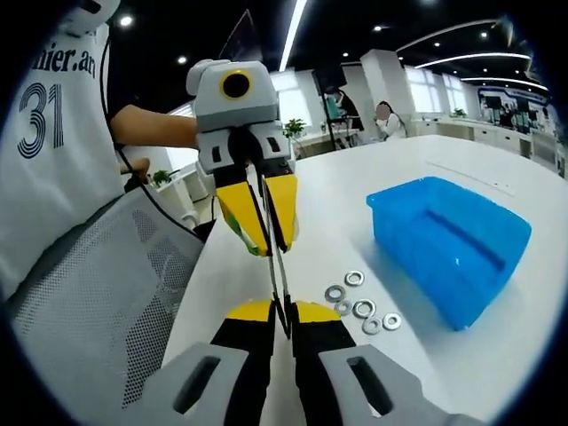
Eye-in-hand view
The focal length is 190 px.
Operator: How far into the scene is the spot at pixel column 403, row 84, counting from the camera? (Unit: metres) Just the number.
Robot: 2.812
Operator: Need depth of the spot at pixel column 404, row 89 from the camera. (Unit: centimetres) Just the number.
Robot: 285.5
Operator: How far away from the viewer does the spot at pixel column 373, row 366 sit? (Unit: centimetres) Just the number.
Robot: 4.3
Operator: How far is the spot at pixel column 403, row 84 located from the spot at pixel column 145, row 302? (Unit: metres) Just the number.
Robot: 4.973
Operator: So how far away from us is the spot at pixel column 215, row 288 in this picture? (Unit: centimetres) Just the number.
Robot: 20.0
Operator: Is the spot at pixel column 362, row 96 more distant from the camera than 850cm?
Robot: No
